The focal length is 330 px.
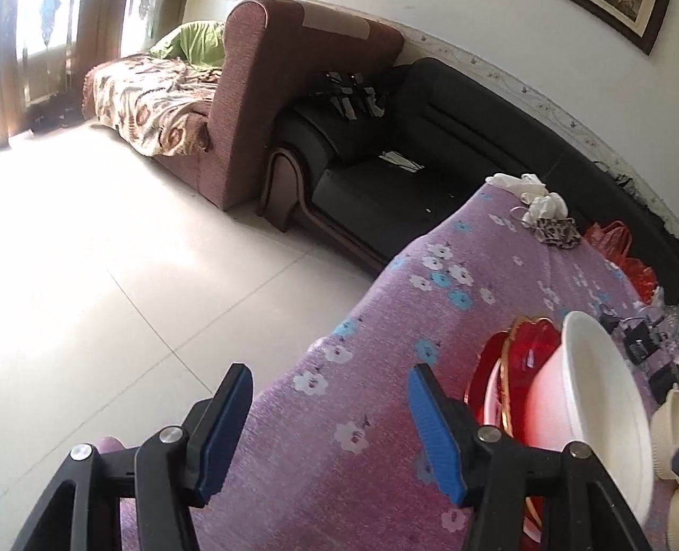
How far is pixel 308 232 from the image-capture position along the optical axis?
1439 mm

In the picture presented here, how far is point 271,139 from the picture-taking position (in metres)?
1.213

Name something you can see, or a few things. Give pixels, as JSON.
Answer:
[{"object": "red plates", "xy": [527, 352]}, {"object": "white bowl", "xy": [590, 403]}]

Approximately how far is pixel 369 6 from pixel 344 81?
853mm

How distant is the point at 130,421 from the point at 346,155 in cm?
114.6

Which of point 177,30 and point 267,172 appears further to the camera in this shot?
point 177,30

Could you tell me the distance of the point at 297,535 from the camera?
0.413 feet

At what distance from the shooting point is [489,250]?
0.363m

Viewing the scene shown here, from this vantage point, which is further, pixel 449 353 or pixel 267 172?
pixel 267 172

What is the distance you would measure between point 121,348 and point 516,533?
1114 millimetres

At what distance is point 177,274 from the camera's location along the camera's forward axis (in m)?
1.108

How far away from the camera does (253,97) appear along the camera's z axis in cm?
99.1

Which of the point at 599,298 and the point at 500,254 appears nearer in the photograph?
the point at 500,254

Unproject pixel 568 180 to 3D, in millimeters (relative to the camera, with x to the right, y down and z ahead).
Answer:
(1016, -427, 1138)

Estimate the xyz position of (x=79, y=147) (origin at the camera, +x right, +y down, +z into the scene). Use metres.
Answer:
(-1.578, -0.806, 1.407)

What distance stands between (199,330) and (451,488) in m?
1.060

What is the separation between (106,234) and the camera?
1.107 metres

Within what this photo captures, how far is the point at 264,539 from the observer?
4.71 inches
